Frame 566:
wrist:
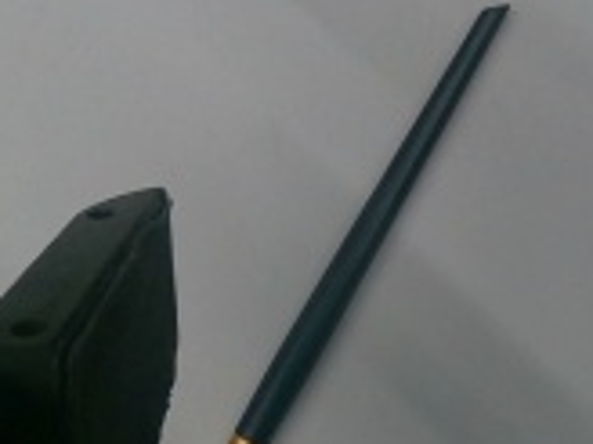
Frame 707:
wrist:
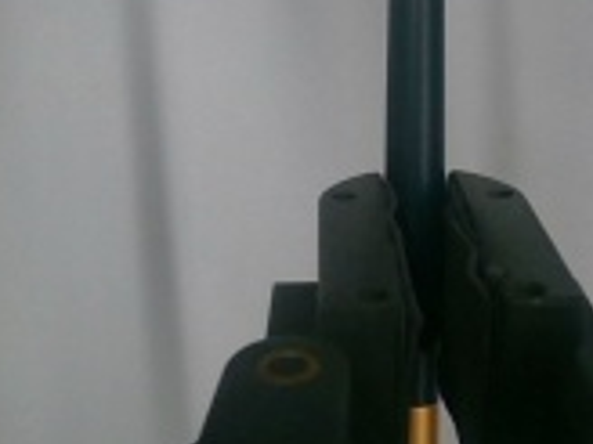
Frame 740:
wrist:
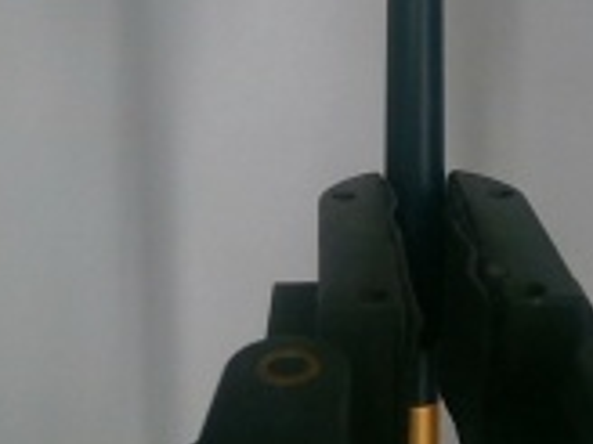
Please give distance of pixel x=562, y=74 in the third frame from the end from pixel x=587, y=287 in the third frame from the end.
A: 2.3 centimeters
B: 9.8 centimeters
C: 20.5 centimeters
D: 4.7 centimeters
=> D
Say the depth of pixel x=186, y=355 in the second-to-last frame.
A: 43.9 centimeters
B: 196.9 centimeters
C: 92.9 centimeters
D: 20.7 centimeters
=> D
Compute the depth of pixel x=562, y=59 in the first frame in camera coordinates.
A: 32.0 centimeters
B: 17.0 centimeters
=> B
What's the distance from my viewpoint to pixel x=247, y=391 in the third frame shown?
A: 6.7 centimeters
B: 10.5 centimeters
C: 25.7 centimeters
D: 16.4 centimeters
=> A
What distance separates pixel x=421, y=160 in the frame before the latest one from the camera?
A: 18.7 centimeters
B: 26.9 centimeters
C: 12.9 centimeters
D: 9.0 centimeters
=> D
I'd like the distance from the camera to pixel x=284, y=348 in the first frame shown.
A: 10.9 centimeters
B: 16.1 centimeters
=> B
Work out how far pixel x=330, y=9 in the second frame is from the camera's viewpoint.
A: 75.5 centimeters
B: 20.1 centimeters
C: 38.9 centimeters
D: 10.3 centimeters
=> B
